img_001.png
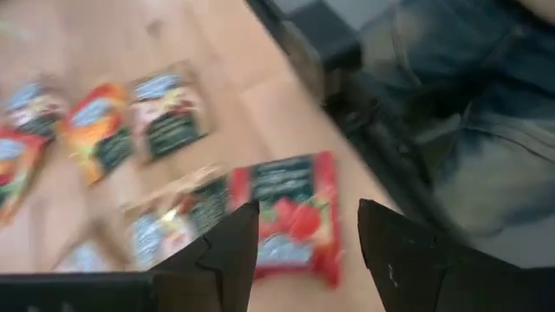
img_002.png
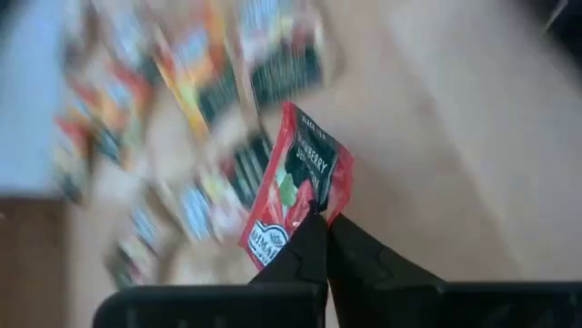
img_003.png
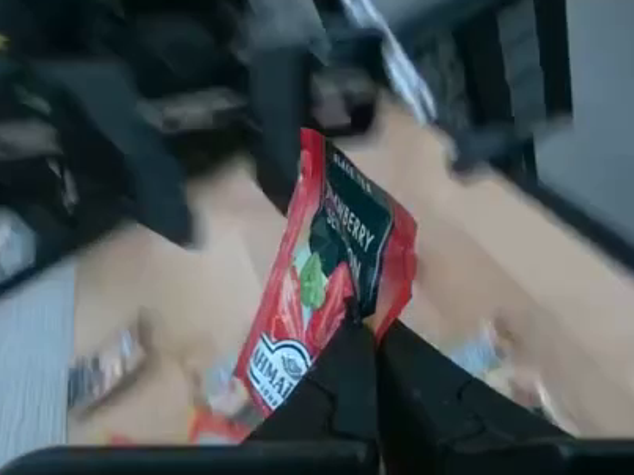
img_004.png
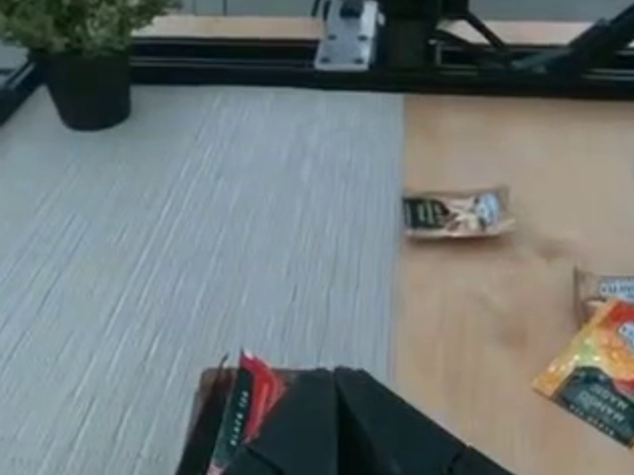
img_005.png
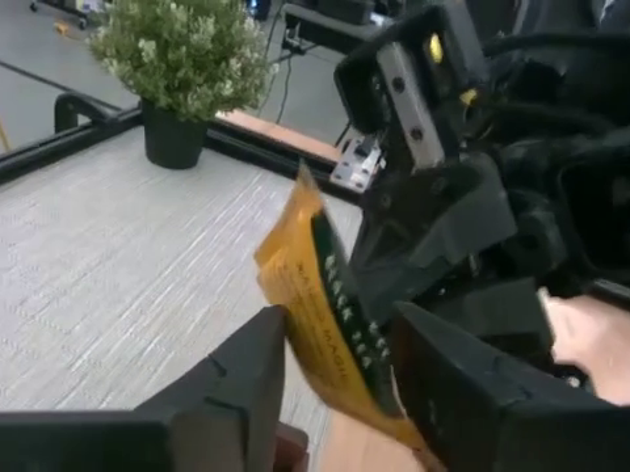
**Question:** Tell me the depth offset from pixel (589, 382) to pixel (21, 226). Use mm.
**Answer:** Just about 202 mm.

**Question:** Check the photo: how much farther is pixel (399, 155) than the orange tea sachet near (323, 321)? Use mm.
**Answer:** Just about 88 mm.

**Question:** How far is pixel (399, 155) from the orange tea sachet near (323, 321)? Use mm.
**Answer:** About 108 mm, straight-line.

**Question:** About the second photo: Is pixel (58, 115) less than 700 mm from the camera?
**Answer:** yes

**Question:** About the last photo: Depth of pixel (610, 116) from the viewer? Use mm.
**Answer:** It's about 185 mm away.

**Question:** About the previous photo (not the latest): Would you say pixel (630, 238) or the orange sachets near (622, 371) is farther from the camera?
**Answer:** Probably pixel (630, 238).

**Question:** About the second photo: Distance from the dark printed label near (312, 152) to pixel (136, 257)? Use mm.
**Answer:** I'd say 157 mm.

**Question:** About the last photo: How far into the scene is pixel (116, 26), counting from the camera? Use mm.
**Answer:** Somewhere near 401 mm.

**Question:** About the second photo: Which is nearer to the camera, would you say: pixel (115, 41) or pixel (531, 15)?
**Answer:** Pixel (531, 15).

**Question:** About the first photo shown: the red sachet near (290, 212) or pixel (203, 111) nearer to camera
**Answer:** It looks like the red sachet near (290, 212) is nearer.

